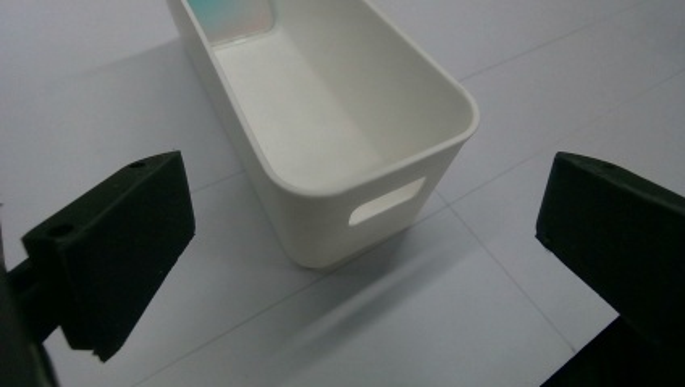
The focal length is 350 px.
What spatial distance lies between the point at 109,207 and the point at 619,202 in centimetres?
9.7

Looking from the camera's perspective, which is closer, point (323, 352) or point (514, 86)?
point (323, 352)

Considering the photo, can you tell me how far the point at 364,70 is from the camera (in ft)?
0.739

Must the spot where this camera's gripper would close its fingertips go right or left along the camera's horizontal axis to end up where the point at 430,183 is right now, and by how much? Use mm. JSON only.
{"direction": "right", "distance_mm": 39}

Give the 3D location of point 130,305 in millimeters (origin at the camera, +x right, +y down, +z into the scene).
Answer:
(-40, 21, 66)

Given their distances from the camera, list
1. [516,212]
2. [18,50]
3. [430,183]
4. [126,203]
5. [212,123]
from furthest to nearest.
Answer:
[18,50] > [212,123] > [516,212] > [430,183] > [126,203]

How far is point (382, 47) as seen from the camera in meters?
0.198

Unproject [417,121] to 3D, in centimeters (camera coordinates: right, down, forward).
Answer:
(4.1, -4.0, 19.4)

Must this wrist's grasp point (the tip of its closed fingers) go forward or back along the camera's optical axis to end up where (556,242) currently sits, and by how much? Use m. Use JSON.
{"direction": "back", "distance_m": 0.023}

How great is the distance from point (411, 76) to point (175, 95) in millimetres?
192

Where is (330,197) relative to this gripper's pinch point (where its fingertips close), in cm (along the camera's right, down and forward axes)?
(-0.9, 0.6, 1.7)

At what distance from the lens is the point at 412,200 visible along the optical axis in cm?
18.2

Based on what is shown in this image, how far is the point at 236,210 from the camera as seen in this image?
22.5 centimetres

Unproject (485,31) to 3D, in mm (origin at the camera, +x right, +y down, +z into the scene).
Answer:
(143, -163, 349)

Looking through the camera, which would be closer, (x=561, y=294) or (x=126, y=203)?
(x=126, y=203)

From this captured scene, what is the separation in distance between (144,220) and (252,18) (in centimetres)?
30.0

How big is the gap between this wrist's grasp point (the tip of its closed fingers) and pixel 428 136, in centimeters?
9.5

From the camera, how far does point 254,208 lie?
22.6cm

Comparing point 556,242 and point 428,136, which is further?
point 428,136

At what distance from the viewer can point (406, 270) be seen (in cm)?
21.0

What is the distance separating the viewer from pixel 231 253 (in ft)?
0.685

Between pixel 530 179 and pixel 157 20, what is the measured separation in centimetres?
35.4

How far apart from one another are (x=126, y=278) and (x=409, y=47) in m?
0.162

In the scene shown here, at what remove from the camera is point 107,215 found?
61mm

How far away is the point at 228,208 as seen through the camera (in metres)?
0.225

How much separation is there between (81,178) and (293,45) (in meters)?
0.194

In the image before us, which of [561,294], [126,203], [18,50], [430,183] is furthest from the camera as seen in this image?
[18,50]
